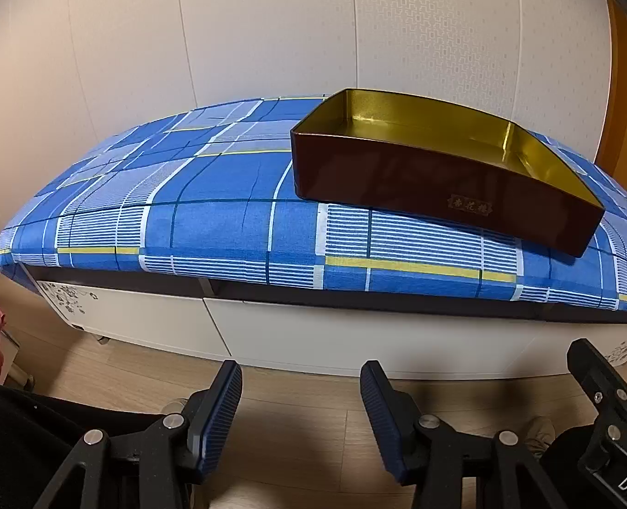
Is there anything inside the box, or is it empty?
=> It looks empty
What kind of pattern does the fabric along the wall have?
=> It has a plaid pattern of blue and white with thin yellow and dark lines.
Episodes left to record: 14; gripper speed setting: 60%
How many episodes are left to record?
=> 14 episodes
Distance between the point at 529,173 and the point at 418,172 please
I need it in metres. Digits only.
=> 0.297
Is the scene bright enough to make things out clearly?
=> Yes, the indoor lighting is bright enough to see everything clearly, with some soft shadows on the floor.
